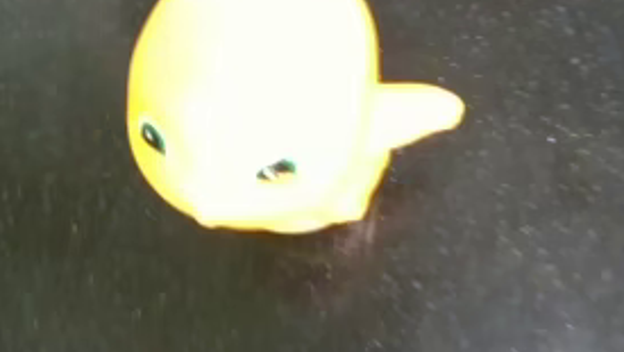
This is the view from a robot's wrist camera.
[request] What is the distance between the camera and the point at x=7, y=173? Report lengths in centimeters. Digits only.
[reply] 29.9
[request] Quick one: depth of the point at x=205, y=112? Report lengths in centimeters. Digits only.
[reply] 15.8
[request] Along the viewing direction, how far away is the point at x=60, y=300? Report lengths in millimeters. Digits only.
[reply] 283
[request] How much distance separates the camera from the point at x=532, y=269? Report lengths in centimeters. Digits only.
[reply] 27.5
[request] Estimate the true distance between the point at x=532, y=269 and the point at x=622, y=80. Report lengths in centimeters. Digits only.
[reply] 8.5
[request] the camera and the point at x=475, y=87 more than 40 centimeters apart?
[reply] nope
